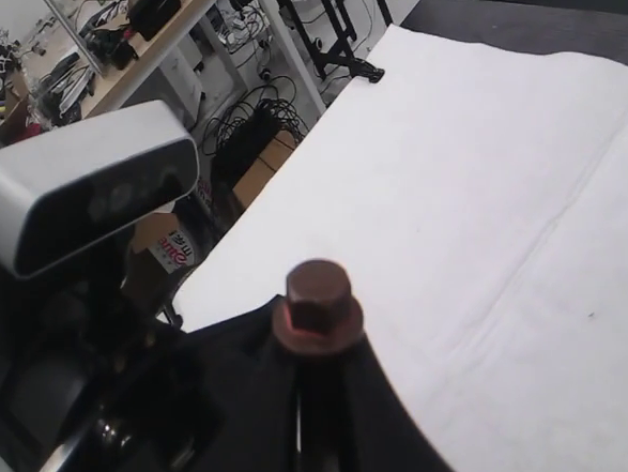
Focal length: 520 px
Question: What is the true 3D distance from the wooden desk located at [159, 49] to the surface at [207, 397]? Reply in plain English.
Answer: It comes to 132.5 centimetres.

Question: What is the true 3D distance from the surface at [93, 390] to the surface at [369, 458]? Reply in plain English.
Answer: It comes to 9.9 centimetres.

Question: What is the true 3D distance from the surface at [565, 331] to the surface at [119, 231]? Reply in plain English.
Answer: It comes to 33.4 centimetres.

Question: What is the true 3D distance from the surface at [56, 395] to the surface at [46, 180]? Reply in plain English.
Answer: It comes to 5.8 centimetres.

